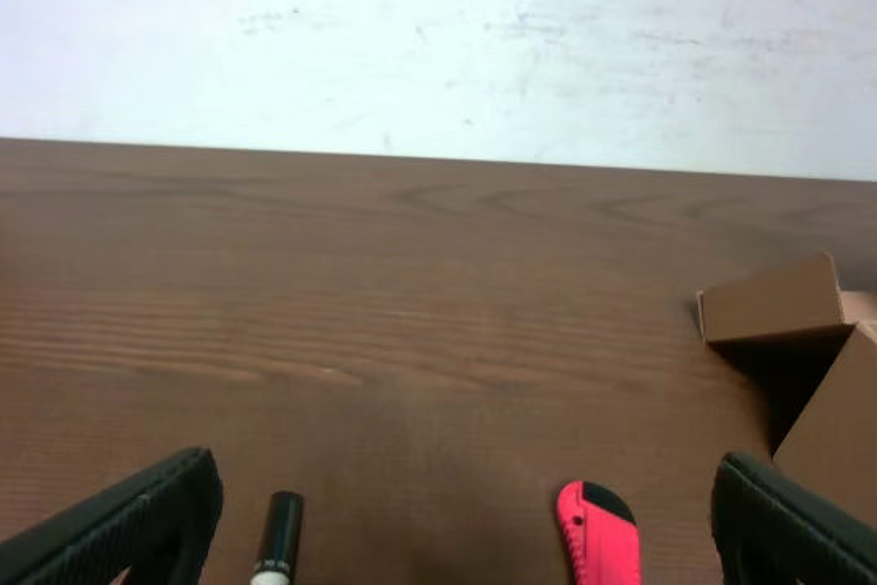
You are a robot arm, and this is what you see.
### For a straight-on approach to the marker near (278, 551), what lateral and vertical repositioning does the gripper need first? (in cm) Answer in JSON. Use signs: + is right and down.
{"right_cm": -7.7, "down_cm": 12.6}

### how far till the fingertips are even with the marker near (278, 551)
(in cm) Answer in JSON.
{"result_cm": 8.2}

